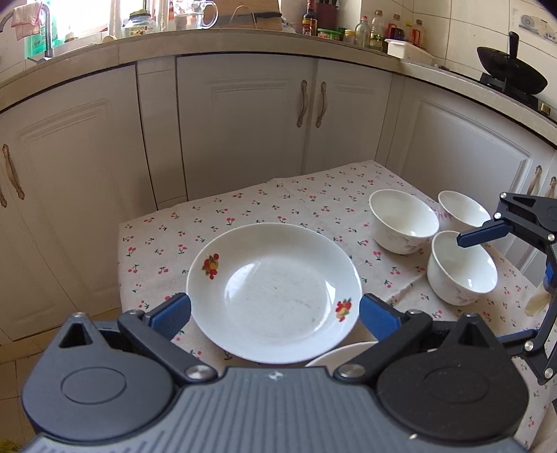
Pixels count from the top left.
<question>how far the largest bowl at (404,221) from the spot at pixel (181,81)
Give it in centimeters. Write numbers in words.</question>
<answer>fifty-two centimetres</answer>
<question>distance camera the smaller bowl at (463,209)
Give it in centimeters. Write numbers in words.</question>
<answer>thirty-nine centimetres</answer>
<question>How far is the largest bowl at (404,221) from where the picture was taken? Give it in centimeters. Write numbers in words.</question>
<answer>thirty-eight centimetres</answer>
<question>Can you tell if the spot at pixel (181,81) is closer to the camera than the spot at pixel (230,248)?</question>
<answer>no</answer>
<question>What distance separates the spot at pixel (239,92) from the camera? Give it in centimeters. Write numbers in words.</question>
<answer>fifty-five centimetres</answer>
